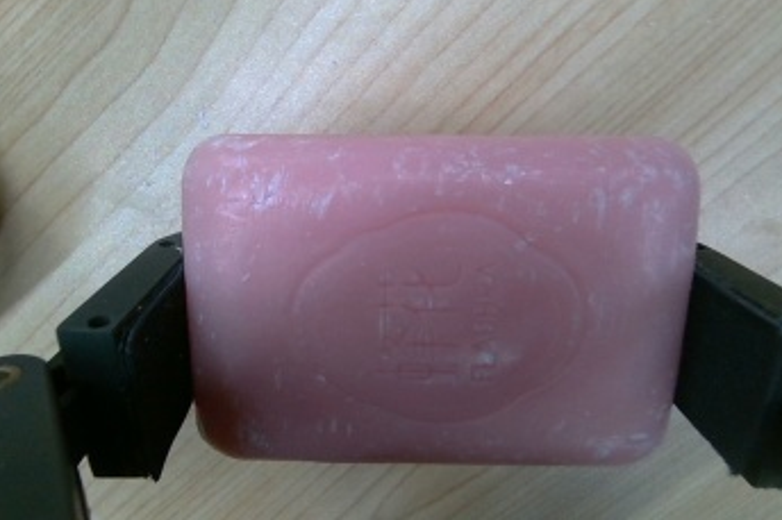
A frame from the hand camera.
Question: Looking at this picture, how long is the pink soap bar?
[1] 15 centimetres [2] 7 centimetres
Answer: 2

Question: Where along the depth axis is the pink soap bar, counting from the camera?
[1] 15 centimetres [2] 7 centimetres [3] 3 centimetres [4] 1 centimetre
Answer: 2

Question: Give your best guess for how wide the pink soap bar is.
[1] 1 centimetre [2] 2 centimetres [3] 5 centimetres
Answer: 3

